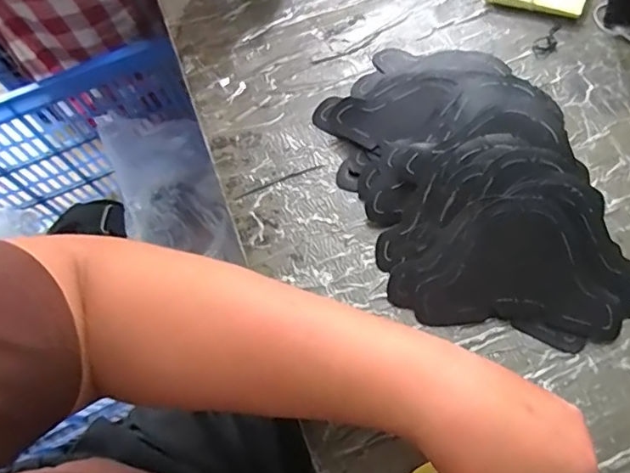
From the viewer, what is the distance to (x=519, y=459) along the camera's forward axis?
9.59 inches

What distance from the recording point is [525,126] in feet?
1.18

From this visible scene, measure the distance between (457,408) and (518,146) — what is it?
19.5cm

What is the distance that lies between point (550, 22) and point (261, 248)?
0.33 m

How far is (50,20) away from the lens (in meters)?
0.72

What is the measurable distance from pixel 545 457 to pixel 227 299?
0.569 feet

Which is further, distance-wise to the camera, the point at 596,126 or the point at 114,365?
the point at 596,126

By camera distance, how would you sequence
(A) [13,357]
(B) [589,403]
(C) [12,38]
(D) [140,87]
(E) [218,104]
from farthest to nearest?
(D) [140,87] → (C) [12,38] → (E) [218,104] → (B) [589,403] → (A) [13,357]

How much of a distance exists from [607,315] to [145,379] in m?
0.28

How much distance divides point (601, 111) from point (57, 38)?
0.69 meters

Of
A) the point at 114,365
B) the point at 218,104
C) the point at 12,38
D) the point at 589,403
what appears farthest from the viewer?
the point at 12,38

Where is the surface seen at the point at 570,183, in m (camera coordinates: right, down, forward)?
(0.177, -0.037, 0.346)

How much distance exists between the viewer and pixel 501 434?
0.24 metres

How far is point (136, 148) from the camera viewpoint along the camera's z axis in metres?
0.89

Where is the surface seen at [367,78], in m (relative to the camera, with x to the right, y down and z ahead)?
(0.046, -0.139, 0.458)

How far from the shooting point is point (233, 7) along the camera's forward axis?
1.685 feet

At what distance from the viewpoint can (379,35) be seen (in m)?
0.48

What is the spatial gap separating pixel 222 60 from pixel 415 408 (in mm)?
364

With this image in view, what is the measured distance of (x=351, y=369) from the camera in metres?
0.26

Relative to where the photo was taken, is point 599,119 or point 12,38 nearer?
point 599,119

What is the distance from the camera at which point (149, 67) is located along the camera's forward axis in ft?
2.58

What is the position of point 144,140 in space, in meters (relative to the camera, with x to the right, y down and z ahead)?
(-0.270, -0.155, 0.882)

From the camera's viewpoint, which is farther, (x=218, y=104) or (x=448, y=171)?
(x=218, y=104)
